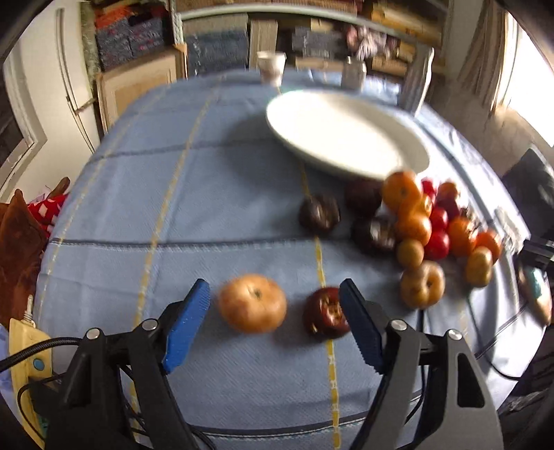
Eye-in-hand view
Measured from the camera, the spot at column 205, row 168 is 25.0 centimeters away.
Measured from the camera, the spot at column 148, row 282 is 16.3 centimeters away.
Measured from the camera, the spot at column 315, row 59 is 101.7 centimeters away.
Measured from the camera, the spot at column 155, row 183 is 23.4 centimeters away.
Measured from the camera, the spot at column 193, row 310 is 9.1 centimeters away.
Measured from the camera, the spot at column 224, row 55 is 96.7 centimeters away.
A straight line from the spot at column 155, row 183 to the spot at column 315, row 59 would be 134.7 centimeters long.
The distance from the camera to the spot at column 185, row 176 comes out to 24.1 centimeters.
